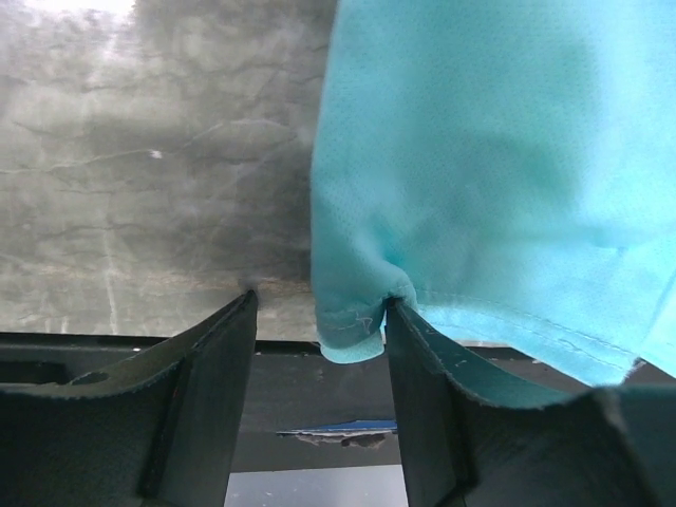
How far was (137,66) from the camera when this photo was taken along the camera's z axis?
9.3 centimetres

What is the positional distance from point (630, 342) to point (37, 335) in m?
0.211

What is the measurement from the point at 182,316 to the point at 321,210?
0.236 feet

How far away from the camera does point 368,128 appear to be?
4.13 inches

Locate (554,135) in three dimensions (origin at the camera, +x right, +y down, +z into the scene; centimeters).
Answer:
(5.6, -3.1, 10.5)

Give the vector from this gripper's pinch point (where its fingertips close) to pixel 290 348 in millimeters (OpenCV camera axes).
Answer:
(-13, 21, 26)

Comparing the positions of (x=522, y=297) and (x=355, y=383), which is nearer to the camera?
(x=522, y=297)

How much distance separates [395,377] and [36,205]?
0.114 m

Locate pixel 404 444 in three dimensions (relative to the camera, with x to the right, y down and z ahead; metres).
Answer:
(0.018, 0.050, 0.109)

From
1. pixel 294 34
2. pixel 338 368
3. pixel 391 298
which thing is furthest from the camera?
pixel 338 368

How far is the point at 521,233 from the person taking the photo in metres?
0.128

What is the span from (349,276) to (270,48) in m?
0.069

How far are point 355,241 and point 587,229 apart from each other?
0.231 ft

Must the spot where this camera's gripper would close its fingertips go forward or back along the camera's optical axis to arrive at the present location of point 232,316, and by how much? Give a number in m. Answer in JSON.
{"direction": "back", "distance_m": 0.031}

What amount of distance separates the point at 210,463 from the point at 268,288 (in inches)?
2.47

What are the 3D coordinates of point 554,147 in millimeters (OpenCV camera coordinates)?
(57, -28, 107)

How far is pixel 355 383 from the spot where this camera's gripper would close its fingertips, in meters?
0.067

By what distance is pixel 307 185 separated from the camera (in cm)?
12.0

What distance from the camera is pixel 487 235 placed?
0.425ft

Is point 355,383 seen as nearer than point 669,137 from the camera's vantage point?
No

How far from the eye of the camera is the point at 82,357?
0.527ft

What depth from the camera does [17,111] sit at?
0.315 ft

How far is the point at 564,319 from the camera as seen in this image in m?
0.145

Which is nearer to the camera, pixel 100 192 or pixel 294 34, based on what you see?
pixel 294 34

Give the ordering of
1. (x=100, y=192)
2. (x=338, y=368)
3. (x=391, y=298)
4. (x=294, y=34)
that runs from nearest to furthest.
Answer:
(x=294, y=34), (x=100, y=192), (x=391, y=298), (x=338, y=368)

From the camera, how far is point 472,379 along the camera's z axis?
3.03 inches

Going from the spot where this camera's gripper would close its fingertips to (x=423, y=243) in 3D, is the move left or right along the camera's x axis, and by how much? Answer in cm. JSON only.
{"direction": "right", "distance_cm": 3.4}
